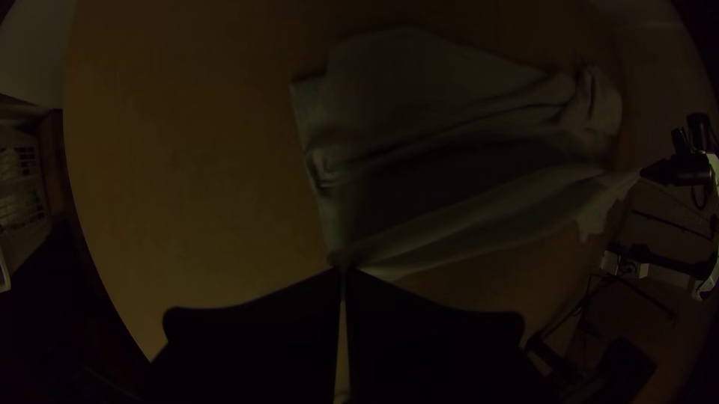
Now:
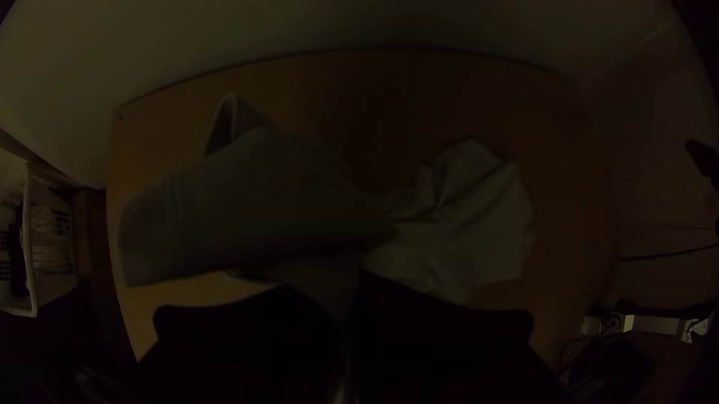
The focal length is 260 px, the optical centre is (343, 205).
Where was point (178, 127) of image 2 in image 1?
out of view
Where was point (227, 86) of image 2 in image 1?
out of view
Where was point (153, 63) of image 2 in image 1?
out of view
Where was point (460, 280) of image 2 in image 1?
[549, 180]
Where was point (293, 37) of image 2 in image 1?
out of view
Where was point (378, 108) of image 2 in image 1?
out of view
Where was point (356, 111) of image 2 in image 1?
out of view
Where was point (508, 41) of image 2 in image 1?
out of view
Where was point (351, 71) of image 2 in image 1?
out of view
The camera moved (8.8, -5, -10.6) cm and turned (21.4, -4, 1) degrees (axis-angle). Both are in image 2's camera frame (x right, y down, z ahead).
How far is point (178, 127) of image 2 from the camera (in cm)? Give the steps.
Match in image 1: out of view, so can't triangulate
Depth ≈ 33.4 cm
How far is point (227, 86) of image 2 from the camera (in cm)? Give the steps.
Match in image 1: out of view, so can't triangulate
Depth ≈ 35.7 cm
